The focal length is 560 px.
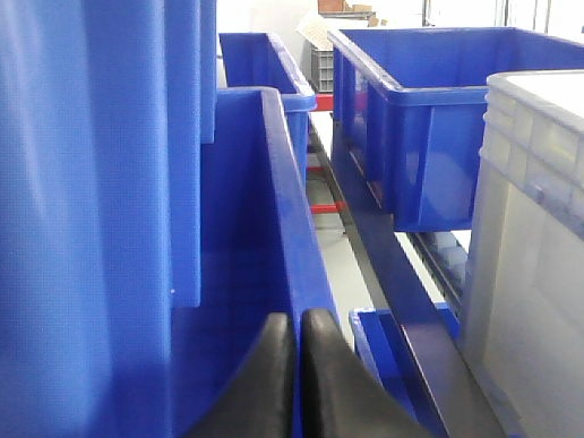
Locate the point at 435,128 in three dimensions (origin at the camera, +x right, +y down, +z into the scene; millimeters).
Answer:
(148, -94, 579)

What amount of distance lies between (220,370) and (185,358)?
32 mm

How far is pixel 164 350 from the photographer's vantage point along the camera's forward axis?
0.17 metres

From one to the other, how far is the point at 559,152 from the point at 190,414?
278 mm

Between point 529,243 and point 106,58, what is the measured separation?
0.27 metres

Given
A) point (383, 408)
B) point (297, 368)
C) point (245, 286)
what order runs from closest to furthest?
point (383, 408) → point (297, 368) → point (245, 286)

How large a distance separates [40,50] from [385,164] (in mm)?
552

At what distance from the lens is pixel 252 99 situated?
0.51 meters

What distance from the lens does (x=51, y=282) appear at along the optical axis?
12.0 centimetres

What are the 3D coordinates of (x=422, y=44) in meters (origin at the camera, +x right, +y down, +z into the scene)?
(0.222, -0.296, 0.948)

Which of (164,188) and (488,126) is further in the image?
(488,126)

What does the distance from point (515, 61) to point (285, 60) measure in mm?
448

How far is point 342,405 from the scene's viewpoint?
3.20 inches

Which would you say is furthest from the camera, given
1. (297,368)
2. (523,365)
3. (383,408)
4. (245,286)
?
(245,286)

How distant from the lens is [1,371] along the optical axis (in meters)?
0.13

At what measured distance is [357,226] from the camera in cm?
60.4

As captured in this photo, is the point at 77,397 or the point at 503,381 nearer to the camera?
the point at 77,397

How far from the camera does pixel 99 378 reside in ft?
0.48

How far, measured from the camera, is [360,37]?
3.082 feet

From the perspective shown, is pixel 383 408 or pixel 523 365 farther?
pixel 523 365

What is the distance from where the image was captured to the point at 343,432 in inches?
2.93

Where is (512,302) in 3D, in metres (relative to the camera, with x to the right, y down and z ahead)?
(0.140, 0.053, 0.357)
